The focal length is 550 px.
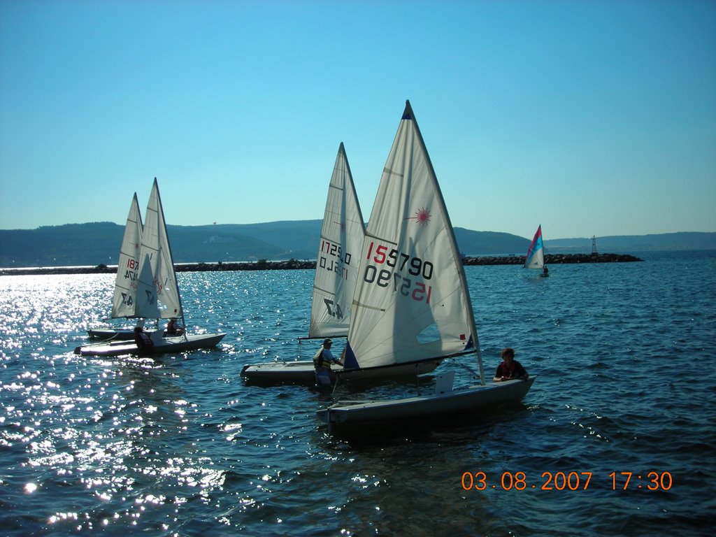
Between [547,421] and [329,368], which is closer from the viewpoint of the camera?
[547,421]

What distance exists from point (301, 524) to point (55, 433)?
9.07 meters

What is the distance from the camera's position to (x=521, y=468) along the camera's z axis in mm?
12102

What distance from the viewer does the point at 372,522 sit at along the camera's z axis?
391 inches

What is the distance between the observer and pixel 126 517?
33.7 feet

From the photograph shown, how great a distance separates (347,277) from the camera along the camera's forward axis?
2138 cm

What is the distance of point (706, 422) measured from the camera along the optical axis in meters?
14.1

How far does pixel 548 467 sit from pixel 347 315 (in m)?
10.9

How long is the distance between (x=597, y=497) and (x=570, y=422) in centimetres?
444

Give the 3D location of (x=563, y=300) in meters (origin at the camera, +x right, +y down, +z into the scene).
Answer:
(17.59, 2.72, 47.09)

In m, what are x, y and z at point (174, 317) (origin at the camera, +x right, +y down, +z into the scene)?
(-9.82, 2.60, 29.50)

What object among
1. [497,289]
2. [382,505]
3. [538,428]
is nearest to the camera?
[382,505]

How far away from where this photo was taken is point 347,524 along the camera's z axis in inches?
390

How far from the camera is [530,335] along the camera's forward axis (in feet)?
98.2

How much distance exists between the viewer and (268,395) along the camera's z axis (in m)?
19.2

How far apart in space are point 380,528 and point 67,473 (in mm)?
7404

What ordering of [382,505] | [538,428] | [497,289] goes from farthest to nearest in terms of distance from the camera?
1. [497,289]
2. [538,428]
3. [382,505]

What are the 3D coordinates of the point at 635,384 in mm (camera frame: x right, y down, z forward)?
(9207, 3843, 18312)

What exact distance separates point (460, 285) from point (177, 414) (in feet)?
31.4

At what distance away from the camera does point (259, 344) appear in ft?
101

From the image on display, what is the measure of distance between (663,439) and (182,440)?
12.1 metres

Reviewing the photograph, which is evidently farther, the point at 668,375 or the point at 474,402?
the point at 668,375

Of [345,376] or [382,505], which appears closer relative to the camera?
[382,505]
